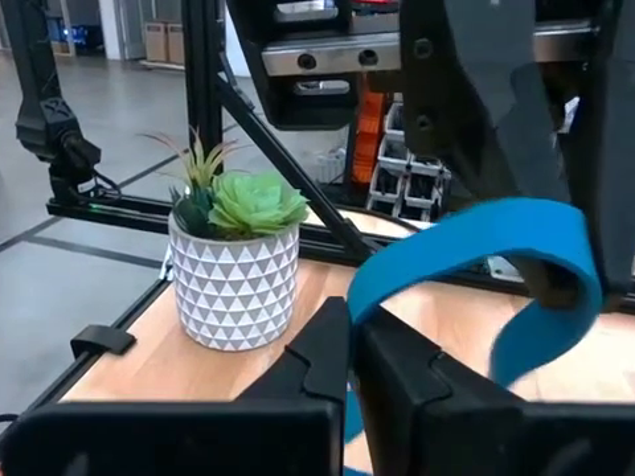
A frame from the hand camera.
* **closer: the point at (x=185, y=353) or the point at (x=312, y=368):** the point at (x=312, y=368)
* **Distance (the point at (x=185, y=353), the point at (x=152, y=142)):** 3.574 m
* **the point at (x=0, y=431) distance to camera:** 0.329 m
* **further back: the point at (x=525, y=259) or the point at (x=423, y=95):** the point at (x=423, y=95)
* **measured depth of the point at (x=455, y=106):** 0.123 m
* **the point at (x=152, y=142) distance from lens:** 3.623 m
